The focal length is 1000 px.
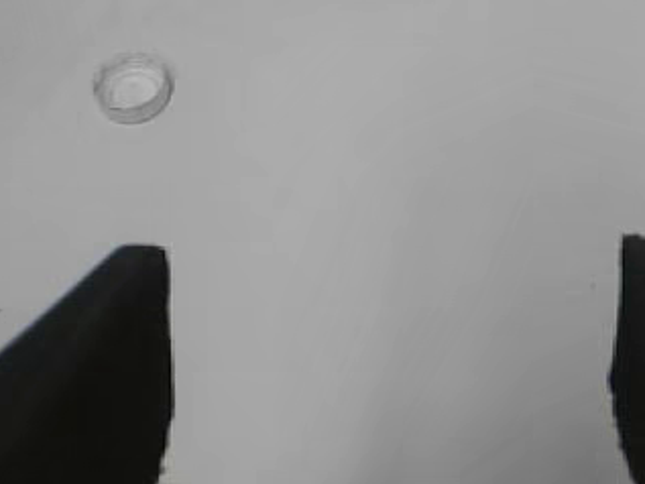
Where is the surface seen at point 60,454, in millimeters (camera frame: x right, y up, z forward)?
(-22, -18, 90)

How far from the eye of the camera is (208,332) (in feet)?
1.200

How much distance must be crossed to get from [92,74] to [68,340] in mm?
337

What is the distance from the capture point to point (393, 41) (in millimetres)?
420

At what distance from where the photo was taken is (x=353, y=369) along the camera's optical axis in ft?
1.173

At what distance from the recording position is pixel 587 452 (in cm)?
34.2

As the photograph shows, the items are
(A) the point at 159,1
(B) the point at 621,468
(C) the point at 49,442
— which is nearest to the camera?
(C) the point at 49,442

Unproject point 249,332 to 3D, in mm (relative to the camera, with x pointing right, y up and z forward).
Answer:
(-26, -31, 365)

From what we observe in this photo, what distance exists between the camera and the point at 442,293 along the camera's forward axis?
0.368 meters

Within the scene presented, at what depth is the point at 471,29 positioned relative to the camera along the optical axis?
0.421m

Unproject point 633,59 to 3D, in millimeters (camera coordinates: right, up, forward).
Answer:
(133, 77, 412)

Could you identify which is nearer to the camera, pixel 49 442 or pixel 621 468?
pixel 49 442

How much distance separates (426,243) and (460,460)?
8.0 cm

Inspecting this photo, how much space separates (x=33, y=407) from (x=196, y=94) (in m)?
0.333

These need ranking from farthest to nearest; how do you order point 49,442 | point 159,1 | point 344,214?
point 159,1
point 344,214
point 49,442

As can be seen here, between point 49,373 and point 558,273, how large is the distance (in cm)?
30.0

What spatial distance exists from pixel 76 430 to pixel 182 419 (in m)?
0.262

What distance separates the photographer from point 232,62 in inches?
16.43

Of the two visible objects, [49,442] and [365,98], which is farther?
[365,98]

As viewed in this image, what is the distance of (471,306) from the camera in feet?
1.201

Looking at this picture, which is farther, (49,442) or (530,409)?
(530,409)

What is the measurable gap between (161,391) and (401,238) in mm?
264

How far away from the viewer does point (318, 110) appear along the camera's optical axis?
0.405m
